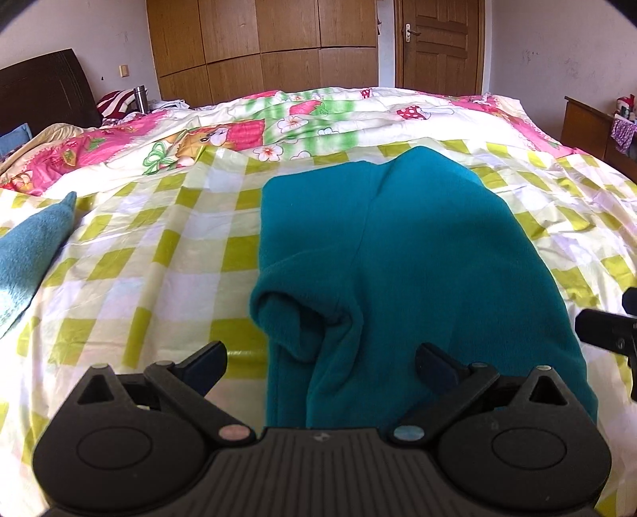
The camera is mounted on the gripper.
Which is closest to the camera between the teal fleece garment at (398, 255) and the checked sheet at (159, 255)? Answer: The teal fleece garment, I think.
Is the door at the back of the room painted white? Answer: No, the door is brown.
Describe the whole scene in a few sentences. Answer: A bedroom is seen from above a bed with a yellow-green and white checked cover and a colourful patterned bedspread behind it. A folded teal fabric item lies in the middle, and a black gripper reaches in from the bottom edge. Wooden cabinets and a brown door are at the back of the room.
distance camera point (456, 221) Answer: I'd estimate 22 centimetres.
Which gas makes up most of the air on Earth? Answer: Nitrogen
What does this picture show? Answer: It shows a black gripper in front of a folded teal cloth item on a bed in a bedroom.
